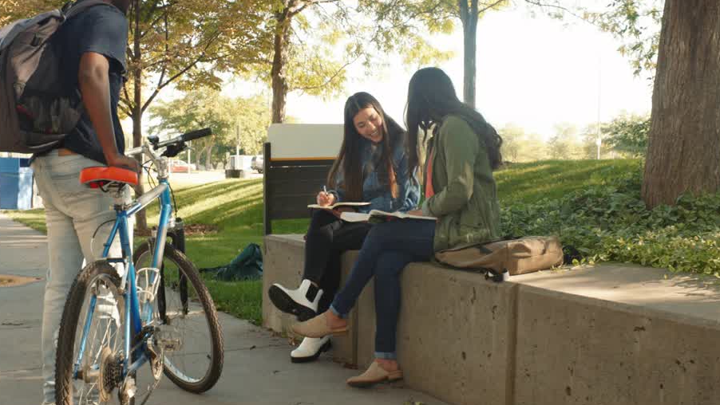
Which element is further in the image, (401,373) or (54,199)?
(401,373)

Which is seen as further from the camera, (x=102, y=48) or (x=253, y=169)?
(x=253, y=169)

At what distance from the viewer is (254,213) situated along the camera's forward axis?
17167 millimetres

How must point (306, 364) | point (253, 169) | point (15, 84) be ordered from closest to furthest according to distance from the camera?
1. point (15, 84)
2. point (306, 364)
3. point (253, 169)

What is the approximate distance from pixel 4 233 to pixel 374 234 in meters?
11.5

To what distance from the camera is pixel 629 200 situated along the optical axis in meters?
6.64

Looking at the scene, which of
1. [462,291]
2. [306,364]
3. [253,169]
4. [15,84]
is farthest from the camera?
[253,169]

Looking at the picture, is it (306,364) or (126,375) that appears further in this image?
(306,364)

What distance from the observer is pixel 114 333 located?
3.53 meters

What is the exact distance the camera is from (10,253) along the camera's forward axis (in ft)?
37.6

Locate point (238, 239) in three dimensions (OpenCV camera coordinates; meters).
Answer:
(-1.96, 0.60, 13.56)

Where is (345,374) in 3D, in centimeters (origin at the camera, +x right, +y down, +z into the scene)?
(-9, 105, 513)

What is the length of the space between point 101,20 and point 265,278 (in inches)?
126

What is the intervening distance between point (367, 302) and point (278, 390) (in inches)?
31.7

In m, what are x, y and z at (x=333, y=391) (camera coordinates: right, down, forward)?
(-0.15, 1.06, 4.73)

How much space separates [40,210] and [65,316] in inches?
793

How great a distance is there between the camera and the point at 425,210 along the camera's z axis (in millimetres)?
4571

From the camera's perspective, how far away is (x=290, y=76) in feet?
78.8

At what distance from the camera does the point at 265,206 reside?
328 inches

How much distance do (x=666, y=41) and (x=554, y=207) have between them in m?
1.65

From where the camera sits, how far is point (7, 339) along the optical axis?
597 cm

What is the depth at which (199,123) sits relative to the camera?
75.7 metres

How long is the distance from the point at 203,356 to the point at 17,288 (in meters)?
4.49
